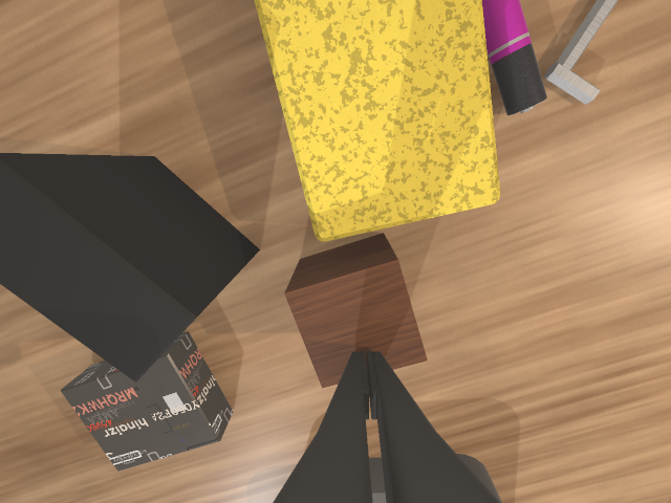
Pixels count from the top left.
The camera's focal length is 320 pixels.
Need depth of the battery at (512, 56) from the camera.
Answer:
~11.7 cm.
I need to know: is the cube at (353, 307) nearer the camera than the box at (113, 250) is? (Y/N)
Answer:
N.
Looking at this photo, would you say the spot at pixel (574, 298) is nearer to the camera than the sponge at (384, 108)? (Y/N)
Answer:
N.
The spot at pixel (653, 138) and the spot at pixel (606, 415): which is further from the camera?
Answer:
The spot at pixel (606, 415).
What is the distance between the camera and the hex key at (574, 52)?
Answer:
~12.3 cm.
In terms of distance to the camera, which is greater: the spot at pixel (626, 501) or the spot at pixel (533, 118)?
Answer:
The spot at pixel (626, 501).
